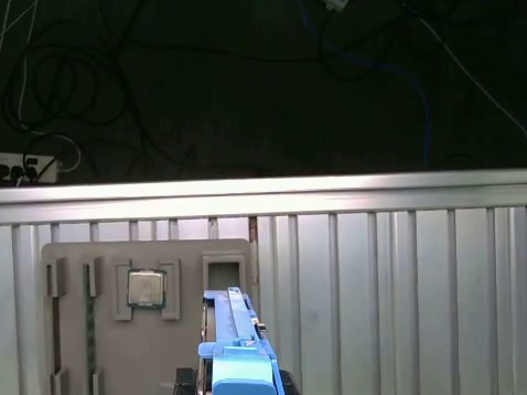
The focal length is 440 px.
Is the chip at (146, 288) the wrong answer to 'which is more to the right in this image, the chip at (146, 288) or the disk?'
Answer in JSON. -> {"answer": "yes"}
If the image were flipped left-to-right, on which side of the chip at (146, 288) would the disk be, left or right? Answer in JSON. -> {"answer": "left"}
